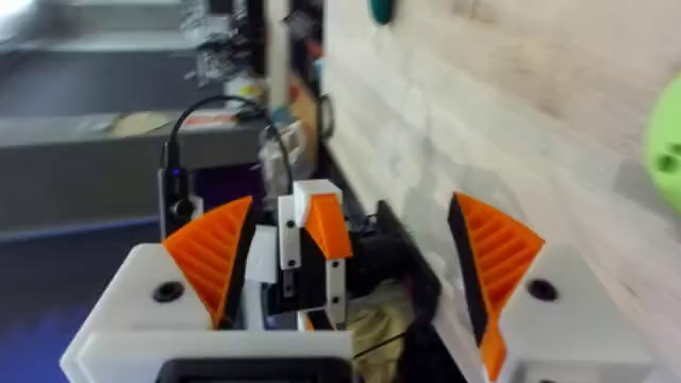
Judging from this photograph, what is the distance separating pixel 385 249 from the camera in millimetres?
535

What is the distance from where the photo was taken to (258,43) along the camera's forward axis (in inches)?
105.59

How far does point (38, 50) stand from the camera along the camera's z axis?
368.2cm

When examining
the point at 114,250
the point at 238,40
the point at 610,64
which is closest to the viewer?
the point at 610,64

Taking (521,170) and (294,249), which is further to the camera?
(294,249)

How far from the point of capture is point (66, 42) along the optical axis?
398.6cm

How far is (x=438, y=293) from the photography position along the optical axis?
0.48 m

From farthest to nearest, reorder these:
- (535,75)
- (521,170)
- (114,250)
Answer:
(114,250) > (521,170) > (535,75)

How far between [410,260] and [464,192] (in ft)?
0.53

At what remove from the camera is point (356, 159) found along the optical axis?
2.447 ft

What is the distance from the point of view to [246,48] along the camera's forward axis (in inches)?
125.63

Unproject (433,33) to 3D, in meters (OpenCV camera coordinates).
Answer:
(0.099, -0.170, 0.435)

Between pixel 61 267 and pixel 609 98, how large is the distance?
327.4 centimetres

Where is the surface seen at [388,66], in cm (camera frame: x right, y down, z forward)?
(6.3, -17.2, 56.1)

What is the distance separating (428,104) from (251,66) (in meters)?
3.55

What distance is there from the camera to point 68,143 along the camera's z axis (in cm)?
275.0

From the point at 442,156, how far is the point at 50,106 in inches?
172.62

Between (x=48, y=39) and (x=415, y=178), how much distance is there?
4824 mm

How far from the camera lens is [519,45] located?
12.23 inches

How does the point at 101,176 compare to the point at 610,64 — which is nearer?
the point at 610,64

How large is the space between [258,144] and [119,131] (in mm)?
1026

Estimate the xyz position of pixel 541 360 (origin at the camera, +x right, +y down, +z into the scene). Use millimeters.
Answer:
(45, 40, 90)

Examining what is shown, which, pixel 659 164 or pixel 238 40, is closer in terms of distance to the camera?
pixel 659 164
